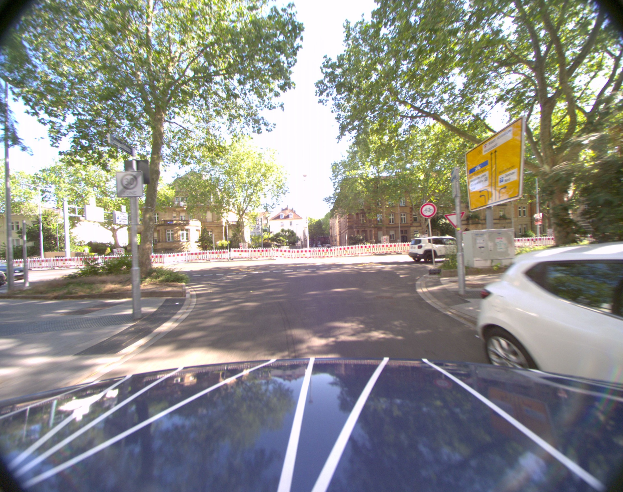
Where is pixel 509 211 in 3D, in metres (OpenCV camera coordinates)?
(42.54, -8.08, 47.17)

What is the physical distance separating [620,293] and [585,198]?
5100mm

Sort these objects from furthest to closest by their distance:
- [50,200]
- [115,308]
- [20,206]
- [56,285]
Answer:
[20,206]
[50,200]
[56,285]
[115,308]

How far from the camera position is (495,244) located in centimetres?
845

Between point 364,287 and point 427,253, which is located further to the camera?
point 427,253

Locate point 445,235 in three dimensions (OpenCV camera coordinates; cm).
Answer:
(2726, -274, 4500)

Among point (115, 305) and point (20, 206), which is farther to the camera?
point (20, 206)

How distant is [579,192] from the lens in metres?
4.37

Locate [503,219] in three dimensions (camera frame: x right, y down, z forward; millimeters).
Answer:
(40956, -6209, 47061)

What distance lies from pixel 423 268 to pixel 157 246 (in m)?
50.3

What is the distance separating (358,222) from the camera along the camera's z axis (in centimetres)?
4520

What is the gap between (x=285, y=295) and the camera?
7413 millimetres

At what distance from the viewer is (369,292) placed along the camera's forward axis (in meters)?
7.36

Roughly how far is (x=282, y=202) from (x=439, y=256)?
28687 millimetres

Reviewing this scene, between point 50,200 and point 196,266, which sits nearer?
point 196,266

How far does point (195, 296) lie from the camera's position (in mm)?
8121

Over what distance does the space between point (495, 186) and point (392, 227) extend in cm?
3771

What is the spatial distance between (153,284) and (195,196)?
2665cm

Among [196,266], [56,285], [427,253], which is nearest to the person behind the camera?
[56,285]

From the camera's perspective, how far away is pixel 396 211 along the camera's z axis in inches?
1593

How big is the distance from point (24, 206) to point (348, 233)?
55.4m

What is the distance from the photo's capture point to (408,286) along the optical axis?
26.4ft

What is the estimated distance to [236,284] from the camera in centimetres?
1006
